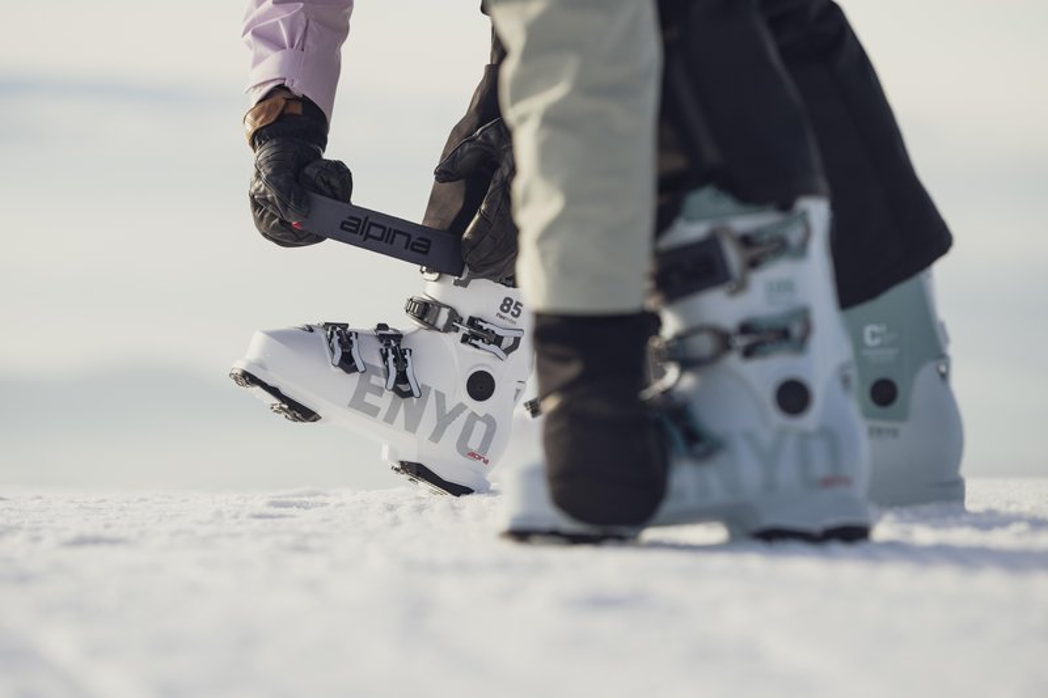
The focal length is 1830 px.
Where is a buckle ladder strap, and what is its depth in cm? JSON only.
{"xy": [729, 257], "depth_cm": 138.5}
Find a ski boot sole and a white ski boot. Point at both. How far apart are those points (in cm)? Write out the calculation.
Ski boot sole: at (565, 537), depth ≈ 137.5 cm
White ski boot: at (742, 385), depth ≈ 140.6 cm
Difference in the image plane ≈ 17.8 cm
Depth difference = 140.6 - 137.5 = 3.1 cm
Straight-line distance = sqrt(difference in the image plane^2 + depth difference^2) = sqrt(17.8^2 + 3.1^2) = 18.1 cm
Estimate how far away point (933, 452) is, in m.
1.841
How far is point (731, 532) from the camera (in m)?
1.421
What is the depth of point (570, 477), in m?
1.345
